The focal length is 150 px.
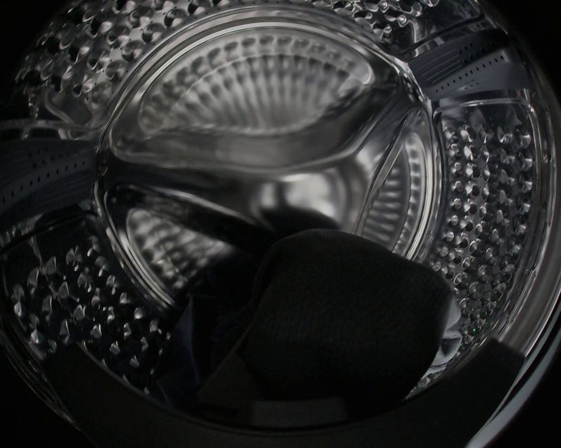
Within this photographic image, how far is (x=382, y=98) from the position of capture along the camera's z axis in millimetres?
127

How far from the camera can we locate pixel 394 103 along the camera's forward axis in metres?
0.130

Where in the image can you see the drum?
(491, 193)

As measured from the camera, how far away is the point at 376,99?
0.412 feet

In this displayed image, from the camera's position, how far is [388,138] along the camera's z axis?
132 mm

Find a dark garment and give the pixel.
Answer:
(339, 309)
